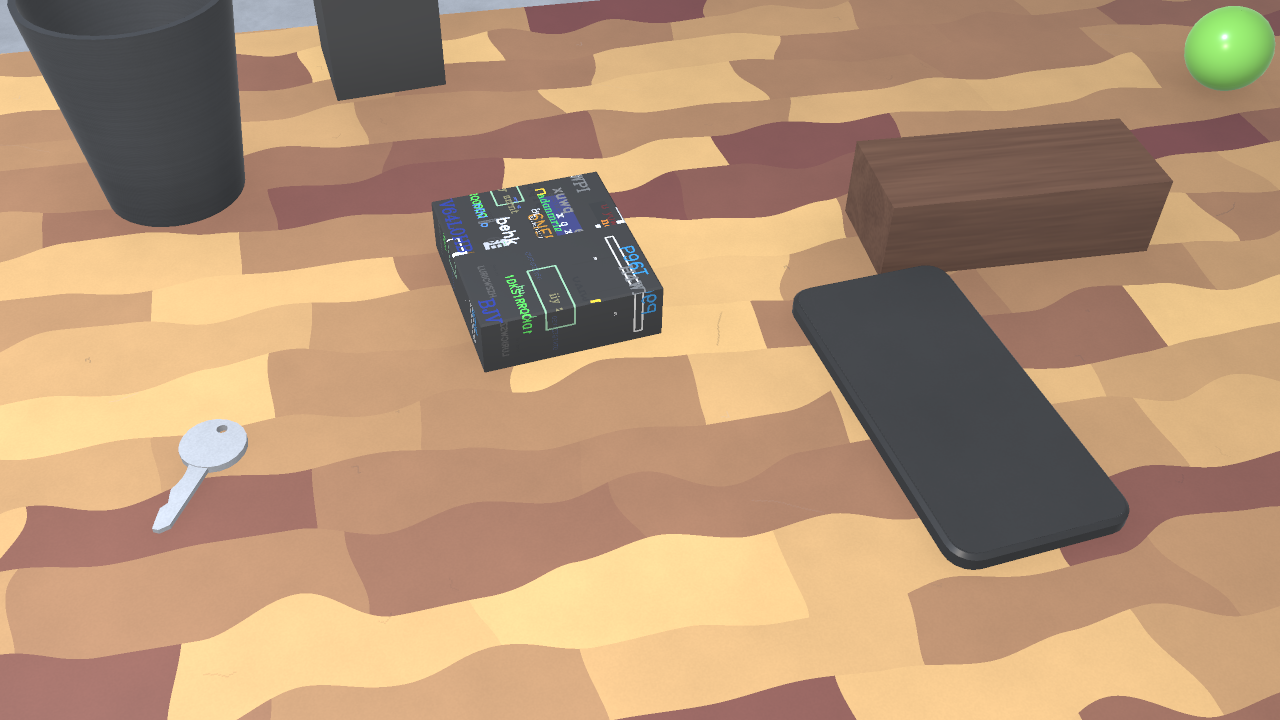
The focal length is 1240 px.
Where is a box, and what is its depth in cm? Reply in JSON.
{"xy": [546, 270], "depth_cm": 49.4}
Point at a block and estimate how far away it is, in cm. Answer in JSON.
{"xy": [1005, 196], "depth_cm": 51.6}
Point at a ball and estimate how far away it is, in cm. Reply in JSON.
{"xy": [1229, 48], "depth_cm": 62.6}
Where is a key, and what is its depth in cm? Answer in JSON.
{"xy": [201, 461], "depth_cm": 44.5}
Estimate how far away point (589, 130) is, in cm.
61.4
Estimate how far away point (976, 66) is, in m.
0.67
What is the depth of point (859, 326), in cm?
49.9
